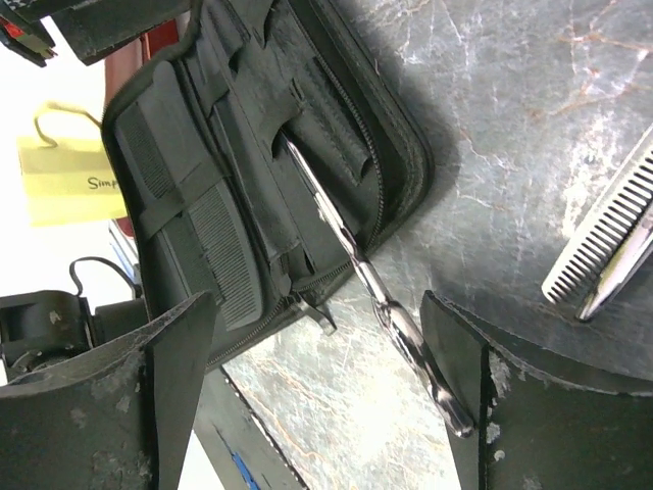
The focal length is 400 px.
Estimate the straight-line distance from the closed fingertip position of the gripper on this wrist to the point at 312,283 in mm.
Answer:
46

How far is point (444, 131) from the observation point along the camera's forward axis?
0.14 m

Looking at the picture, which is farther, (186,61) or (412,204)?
(186,61)

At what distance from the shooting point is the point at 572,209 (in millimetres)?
109

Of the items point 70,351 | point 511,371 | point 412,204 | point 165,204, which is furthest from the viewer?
point 70,351

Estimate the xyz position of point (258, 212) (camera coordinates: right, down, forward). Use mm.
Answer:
(-38, -19, 232)

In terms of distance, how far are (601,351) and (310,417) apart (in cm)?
16.7

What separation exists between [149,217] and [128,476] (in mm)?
206

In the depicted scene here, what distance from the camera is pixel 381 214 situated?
0.15 m

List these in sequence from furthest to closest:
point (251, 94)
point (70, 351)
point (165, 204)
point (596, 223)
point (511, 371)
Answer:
point (70, 351), point (165, 204), point (251, 94), point (596, 223), point (511, 371)

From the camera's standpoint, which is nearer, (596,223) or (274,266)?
(596,223)

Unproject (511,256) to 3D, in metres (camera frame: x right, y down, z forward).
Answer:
(0.059, 0.003, 0.125)

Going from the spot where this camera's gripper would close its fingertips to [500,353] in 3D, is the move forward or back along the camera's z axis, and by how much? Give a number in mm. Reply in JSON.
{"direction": "back", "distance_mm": 61}

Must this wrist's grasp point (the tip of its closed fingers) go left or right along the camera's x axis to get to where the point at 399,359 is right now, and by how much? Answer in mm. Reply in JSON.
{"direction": "right", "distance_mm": 34}

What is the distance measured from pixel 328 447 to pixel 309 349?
56 mm

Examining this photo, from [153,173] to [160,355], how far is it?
20.1 centimetres

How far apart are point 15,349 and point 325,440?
30.1 cm

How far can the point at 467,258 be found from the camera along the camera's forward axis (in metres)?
0.14

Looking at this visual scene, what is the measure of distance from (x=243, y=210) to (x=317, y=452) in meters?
0.15

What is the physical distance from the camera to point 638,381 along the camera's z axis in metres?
0.07

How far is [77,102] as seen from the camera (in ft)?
1.14

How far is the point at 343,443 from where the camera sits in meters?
0.21

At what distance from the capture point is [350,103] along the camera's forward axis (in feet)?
0.48

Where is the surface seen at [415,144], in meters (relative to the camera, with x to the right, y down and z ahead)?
(0.030, -0.033, 0.130)

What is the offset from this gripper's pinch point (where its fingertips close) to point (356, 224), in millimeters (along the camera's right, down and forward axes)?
(15, -30, 12)

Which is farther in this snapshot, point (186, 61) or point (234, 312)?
point (186, 61)

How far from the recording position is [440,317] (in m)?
0.13
